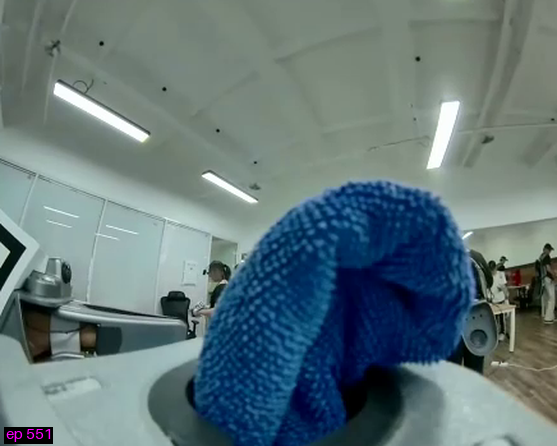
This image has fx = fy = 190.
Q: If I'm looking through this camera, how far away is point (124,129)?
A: approximately 1.68m
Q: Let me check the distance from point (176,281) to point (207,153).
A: approximately 2.38m
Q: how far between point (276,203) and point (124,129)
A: approximately 3.45m
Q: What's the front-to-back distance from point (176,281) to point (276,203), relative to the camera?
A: approximately 1.47m
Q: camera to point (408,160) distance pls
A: approximately 3.13m
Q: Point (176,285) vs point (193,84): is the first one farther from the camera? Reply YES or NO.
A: YES
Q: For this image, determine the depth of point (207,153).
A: approximately 3.29m
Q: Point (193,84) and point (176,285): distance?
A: approximately 3.20m
